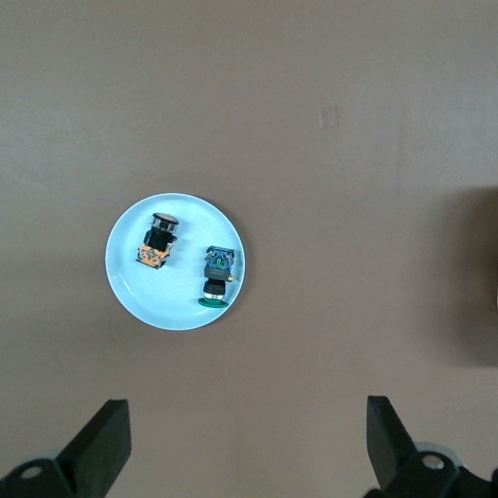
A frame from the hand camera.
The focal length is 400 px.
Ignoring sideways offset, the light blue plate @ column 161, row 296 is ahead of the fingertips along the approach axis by 392 millimetres.
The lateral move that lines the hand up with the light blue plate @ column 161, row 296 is 150 millimetres to the left.
